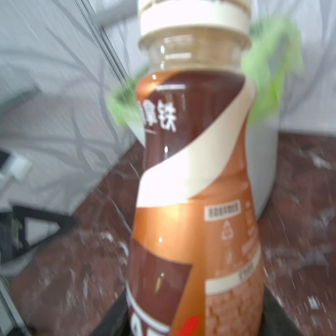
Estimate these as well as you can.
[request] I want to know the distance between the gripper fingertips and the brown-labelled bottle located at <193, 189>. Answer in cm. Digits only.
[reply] 5.9
